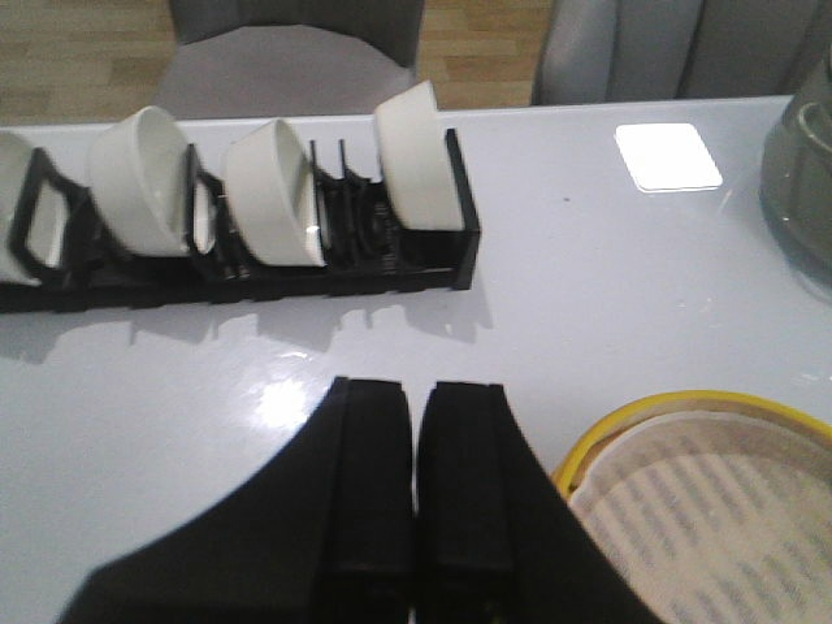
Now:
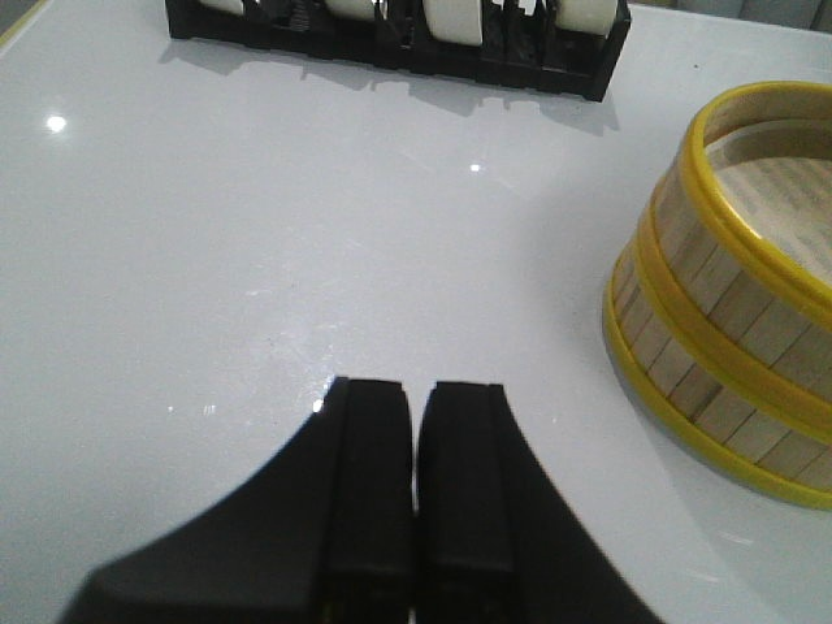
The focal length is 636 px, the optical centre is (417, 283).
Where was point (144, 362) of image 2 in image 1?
out of view
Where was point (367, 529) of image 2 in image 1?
on the gripper
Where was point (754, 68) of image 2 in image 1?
[628, 181]
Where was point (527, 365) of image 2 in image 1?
out of view
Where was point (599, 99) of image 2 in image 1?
[467, 287]
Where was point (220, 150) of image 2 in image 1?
[40, 504]
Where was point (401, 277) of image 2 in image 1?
out of view
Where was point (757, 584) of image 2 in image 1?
out of view
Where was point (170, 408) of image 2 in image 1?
out of view
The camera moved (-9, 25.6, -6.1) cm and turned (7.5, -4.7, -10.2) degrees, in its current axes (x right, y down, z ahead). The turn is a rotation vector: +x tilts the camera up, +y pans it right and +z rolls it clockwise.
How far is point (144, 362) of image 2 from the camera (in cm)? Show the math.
In image 1: out of view, so can't triangulate
Depth ≈ 35.1 cm
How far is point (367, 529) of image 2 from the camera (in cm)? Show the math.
In image 1: it moves with the camera, so can't triangulate
Depth ≈ 7.8 cm
